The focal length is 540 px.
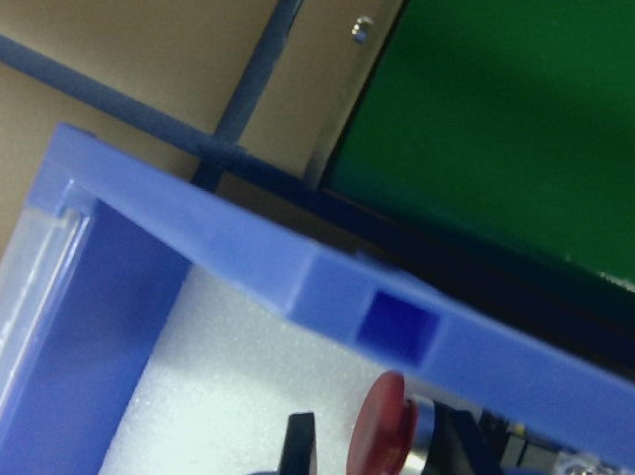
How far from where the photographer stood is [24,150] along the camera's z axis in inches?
8.83

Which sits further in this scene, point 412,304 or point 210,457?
point 210,457

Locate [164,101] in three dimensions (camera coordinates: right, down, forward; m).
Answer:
(-0.061, -0.054, 0.221)

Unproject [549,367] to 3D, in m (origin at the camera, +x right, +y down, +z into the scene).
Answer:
(0.032, 0.018, 0.074)

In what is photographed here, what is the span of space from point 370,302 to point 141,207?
63 mm

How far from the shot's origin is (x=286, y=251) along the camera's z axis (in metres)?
0.08

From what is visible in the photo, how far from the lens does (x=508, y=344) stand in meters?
0.07

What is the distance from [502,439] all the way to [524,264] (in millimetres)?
52

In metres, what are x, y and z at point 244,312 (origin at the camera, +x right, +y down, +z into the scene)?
(-0.025, 0.026, 0.190)

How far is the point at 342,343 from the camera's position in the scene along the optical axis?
0.250 ft

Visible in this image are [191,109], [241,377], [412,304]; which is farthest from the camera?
[191,109]

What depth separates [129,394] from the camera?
0.19 meters

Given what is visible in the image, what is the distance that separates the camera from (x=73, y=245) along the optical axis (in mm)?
154

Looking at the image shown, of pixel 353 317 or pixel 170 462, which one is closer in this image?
pixel 353 317

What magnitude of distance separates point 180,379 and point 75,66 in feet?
0.43

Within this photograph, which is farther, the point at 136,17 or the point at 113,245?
the point at 136,17

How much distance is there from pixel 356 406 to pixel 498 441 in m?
0.05

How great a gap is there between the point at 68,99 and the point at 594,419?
21.9cm

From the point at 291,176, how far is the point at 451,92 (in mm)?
87

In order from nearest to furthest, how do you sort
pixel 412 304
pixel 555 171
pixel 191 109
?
pixel 412 304 → pixel 555 171 → pixel 191 109

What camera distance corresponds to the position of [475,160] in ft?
0.48

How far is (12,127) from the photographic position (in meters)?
0.23

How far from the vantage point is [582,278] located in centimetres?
14.5
